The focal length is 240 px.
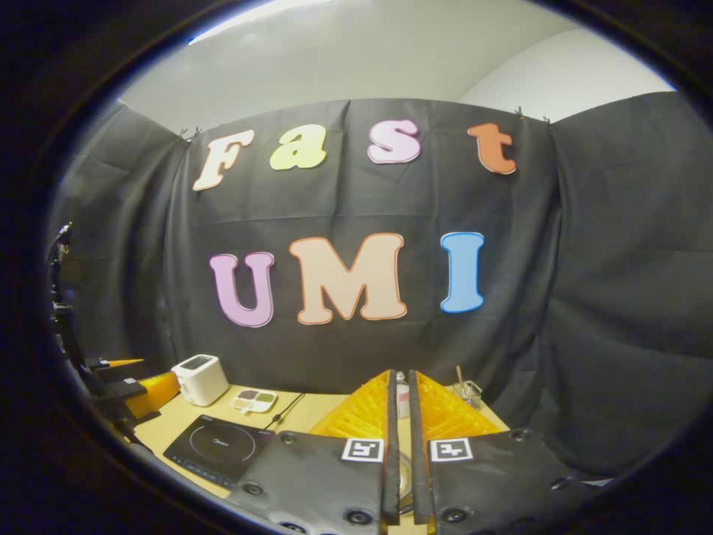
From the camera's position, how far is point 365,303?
79.8 centimetres

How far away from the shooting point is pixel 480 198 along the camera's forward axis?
2.537ft

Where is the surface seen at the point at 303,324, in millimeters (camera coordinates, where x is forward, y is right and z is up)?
(801, -191, -221)

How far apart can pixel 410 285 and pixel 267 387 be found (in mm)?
734

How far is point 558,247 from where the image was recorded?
0.710 meters

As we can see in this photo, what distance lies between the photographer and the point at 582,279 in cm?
57.3

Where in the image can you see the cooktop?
(217, 446)

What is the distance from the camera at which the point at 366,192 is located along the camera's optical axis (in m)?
0.809

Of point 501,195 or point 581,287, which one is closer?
point 581,287

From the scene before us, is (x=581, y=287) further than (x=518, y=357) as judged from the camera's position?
No

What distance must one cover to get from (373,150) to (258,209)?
0.497 metres

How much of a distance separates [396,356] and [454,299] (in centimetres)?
31.1

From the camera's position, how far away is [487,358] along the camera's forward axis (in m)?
0.774

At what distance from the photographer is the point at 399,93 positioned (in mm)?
1387

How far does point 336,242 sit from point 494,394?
97.5 cm

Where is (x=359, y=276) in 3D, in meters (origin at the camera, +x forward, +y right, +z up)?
(0.794, 0.008, -0.032)

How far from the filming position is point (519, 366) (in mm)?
777
